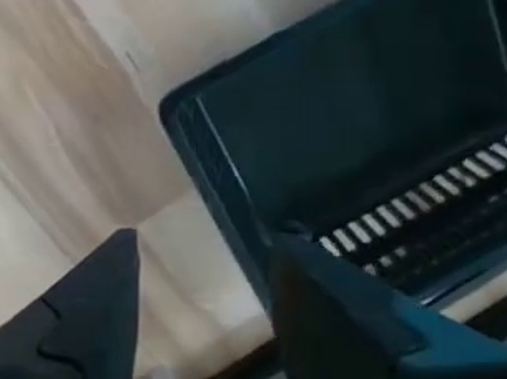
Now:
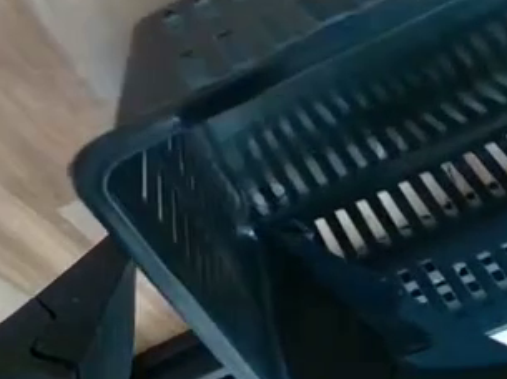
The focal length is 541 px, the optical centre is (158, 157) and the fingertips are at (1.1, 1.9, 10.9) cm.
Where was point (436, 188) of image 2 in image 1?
[403, 208]
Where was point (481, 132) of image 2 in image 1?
[428, 162]
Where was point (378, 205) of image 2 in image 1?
[363, 223]
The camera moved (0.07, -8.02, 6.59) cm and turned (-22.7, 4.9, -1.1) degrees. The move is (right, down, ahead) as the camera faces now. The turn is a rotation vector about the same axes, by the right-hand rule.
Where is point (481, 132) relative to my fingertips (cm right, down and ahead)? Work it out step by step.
In image 1: (428, 162)
Lens distortion: small
With the camera's turn undone = (428, 162) rotated by (22.7, -4.9, 1.1) degrees = (392, -54)
Parallax in y = -54 − 132 = -186 px
Pixels from centre = -54 − 157 = -211 px
Depth = (focal length × move down − pixels from centre × move ahead) ÷ parallax = (541 × (-8.02) − (-211) × 6.59) ÷ (-186) = (-4338.82 − (-1390.49)) ÷ (-186) = -2948.33 ÷ (-186) = 15.9 cm
Right of the camera = (x − centre x) × depth ÷ focal length = (481 − 158) × 15.9 ÷ 541 = 9.5 cm
Down from the camera = (y − centre y) × depth ÷ focal length = (132 − 157) × 15.9 ÷ 541 = -0.7 cm
From the fingertips = (right, down, depth) − fingertips = (9.5, -0.7, 15.9) − (1.1, 1.9, 10.9) = (8.4, -2.6, 5.0) cm
Would the fingertips close on that exact spot? no
